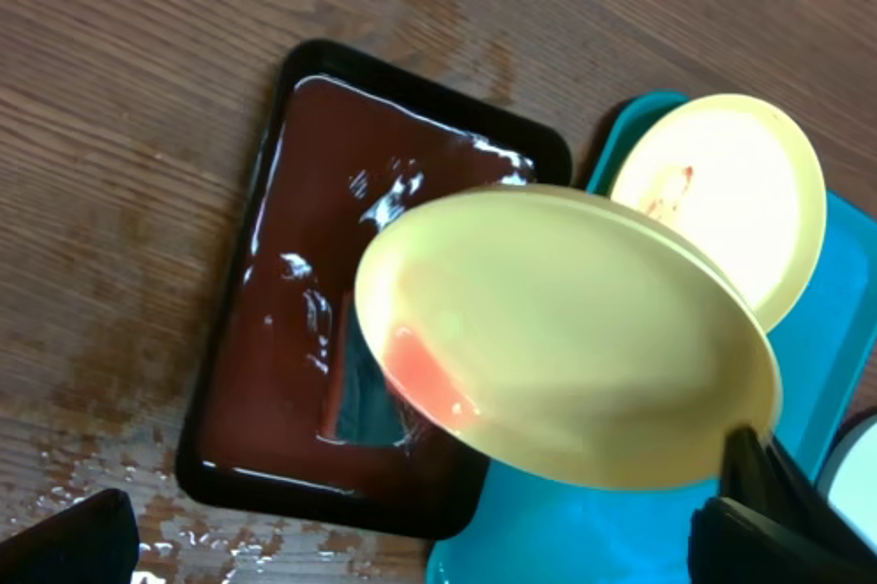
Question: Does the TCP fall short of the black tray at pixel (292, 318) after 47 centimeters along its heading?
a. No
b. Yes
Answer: a. No

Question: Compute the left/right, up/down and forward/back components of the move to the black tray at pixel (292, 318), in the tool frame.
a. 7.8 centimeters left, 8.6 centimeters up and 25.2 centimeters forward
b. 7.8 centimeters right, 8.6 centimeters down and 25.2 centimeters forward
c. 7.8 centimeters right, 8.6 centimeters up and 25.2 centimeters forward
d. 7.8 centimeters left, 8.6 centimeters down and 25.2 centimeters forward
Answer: d. 7.8 centimeters left, 8.6 centimeters down and 25.2 centimeters forward

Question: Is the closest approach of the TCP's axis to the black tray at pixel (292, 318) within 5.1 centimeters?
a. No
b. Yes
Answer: a. No

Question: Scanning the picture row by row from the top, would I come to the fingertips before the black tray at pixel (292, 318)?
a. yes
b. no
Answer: b. no

